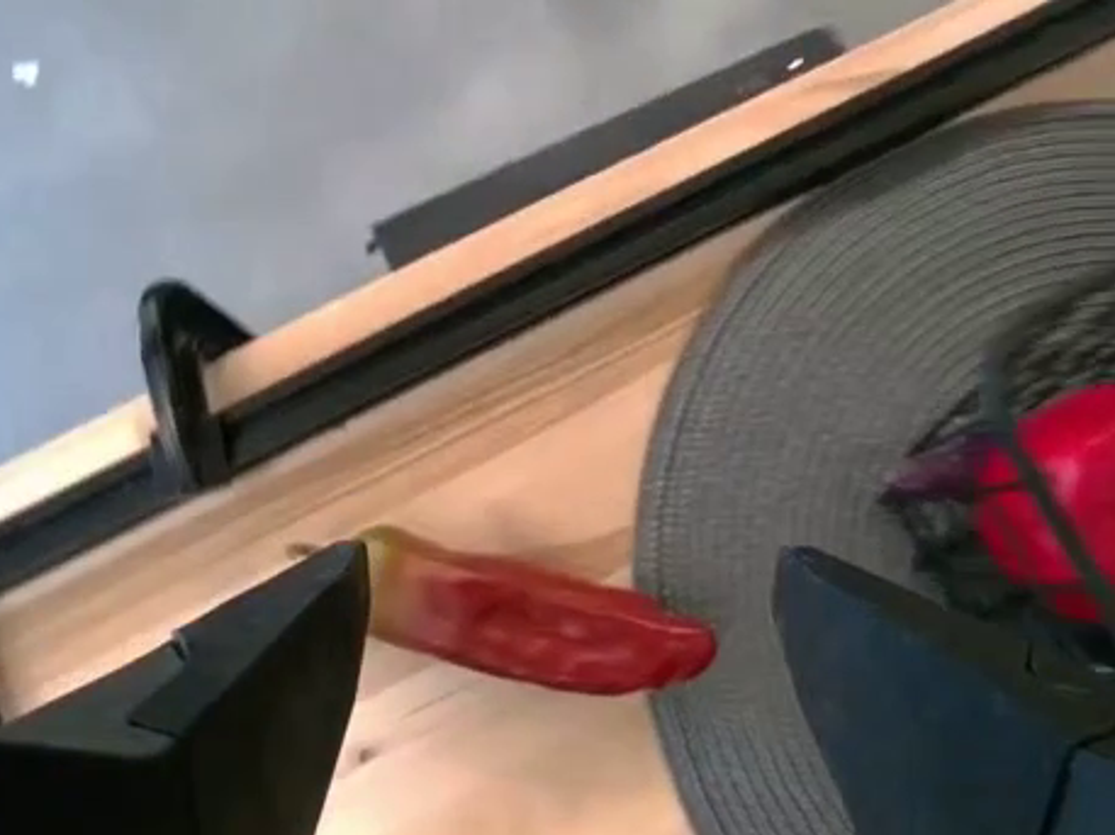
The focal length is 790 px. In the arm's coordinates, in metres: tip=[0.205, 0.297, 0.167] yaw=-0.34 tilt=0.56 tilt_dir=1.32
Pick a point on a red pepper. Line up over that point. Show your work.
Red pepper: at (531, 619)
Spot straight below the gripper: (574, 601)
Gap right in the image ≈ -0.014 m
Gap up in the image ≈ -0.006 m
Image right, in the arm's axes = (cos(yaw), sin(yaw)) = (cos(-0.34), sin(-0.34)) = (0.943, -0.333)
Image up, in the arm's axes = (-sin(yaw), cos(yaw)) = (0.333, 0.943)
Move = gap right * image right + gap up * image up = -0.014 * (0.943, -0.333) + (-0.006) * (0.333, 0.943) = (-0.015, -0.001) m
Target = tip + move = (0.205, 0.297) + (-0.015, -0.001) = (0.190, 0.296) m
Length of the move = sqrt((-0.015)^2 + (-0.001)^2) = 0.015 m
Lined up already (within 0.02 m)? 0.015 < 0.02, so yes
